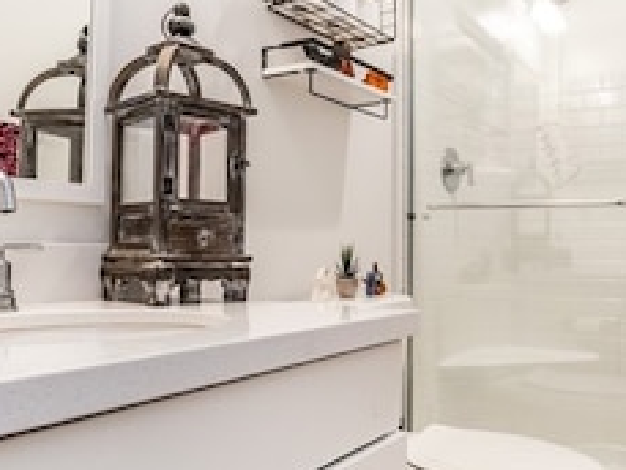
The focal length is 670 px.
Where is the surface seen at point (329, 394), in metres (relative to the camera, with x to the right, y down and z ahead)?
(0.03, 0.21, 0.90)

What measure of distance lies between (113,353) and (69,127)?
65 centimetres

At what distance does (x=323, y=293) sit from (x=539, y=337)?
981mm

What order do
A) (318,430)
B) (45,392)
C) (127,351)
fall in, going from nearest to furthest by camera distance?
(45,392) < (127,351) < (318,430)

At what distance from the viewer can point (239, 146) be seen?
1371 mm

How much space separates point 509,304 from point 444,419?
44 centimetres

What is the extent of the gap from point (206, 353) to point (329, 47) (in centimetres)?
105

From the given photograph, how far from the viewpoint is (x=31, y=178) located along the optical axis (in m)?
1.16

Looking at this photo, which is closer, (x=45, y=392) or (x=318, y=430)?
(x=45, y=392)

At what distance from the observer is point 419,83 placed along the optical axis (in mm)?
2126

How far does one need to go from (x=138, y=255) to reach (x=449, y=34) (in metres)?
1.43

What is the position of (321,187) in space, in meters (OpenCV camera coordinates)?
(0.04, -0.12, 1.75)

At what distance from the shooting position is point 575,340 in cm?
210

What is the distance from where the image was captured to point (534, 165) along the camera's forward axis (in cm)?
224

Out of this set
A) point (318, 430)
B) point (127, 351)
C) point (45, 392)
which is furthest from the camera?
point (318, 430)

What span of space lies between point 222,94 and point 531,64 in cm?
129

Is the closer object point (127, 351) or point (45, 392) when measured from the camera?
point (45, 392)

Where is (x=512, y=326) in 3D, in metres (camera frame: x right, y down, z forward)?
(0.70, 0.31, 2.18)

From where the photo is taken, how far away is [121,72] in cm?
124

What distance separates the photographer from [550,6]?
7.27ft

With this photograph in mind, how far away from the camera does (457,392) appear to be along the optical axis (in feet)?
7.00

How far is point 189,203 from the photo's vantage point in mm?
1223
